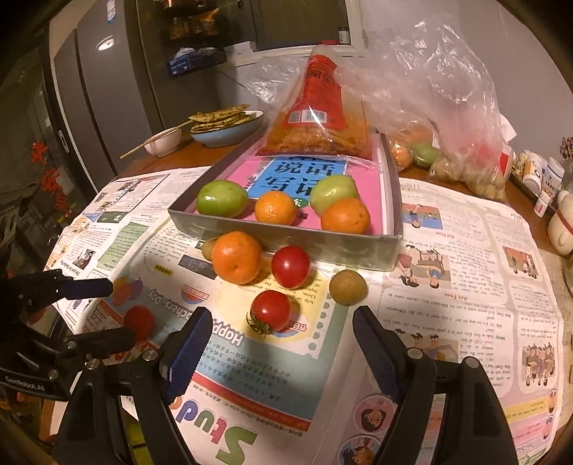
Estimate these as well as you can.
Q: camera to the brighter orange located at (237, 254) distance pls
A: about 15.9 cm
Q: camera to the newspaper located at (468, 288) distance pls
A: about 14.4 cm
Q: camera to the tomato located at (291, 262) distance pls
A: about 15.8 cm
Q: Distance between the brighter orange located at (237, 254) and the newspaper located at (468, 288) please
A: about 20.3 cm
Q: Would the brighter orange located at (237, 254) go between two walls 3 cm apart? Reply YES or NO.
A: NO
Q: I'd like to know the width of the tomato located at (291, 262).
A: about 2.9 cm
